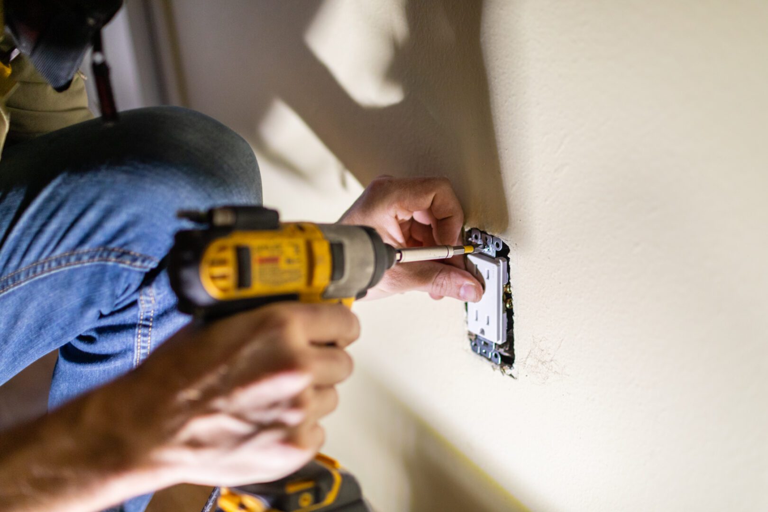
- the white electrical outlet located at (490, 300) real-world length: 6.4 cm
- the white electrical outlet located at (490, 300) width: 2.7 cm
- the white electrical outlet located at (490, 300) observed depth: 44.0 cm
